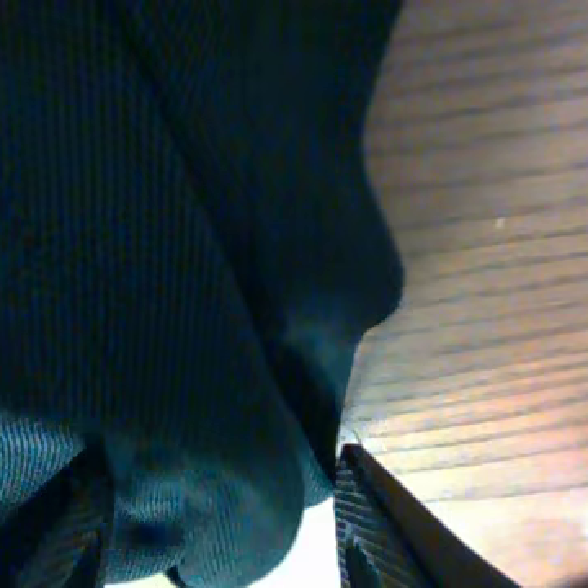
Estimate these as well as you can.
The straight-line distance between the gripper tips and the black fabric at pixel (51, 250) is 5.3 cm.
